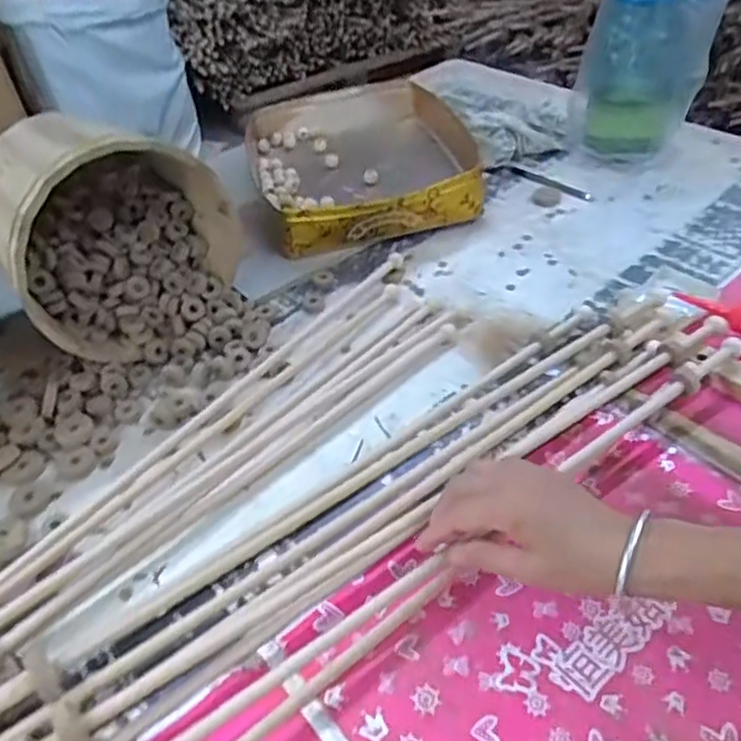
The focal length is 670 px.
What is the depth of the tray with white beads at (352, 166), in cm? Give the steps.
Edges: (258, 190), (475, 140)
Actual size ≈ 32.2 cm
Size in pixels = sqrt((475 - 258)^2 + (190 - 140)^2) = 223 px
Distance = focal length * actual size / size in pixels = 670 * 32.2 / 223 = 96.7 cm
